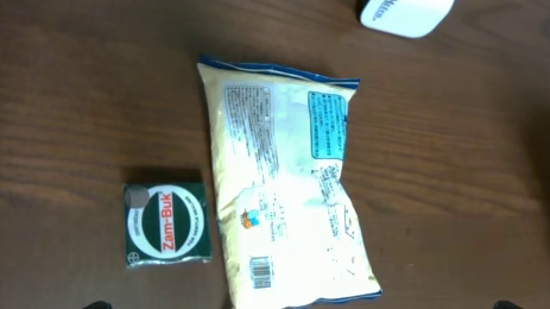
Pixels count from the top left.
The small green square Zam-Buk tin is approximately 0.060 metres in width.
